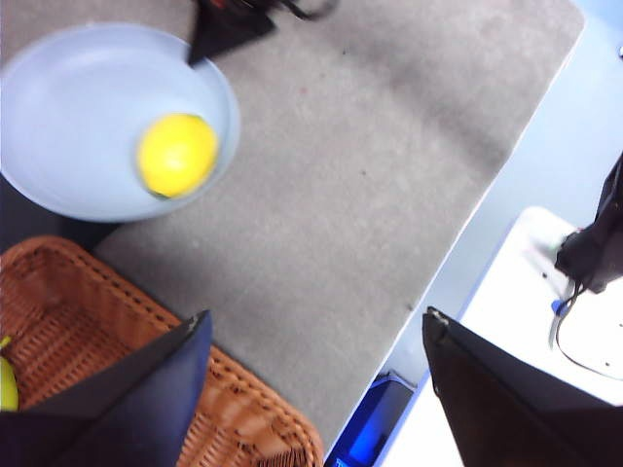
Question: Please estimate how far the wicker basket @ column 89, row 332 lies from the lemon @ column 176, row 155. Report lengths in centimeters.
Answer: Close to 17 cm.

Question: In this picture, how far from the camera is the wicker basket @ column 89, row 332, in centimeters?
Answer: Roughly 38 cm.

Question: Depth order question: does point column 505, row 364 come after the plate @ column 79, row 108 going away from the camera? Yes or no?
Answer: no

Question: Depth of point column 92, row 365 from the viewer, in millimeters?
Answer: That's 369 mm.

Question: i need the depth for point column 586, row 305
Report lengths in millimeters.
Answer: It's about 482 mm away.

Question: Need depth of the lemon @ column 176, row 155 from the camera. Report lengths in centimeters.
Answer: Close to 42 cm.

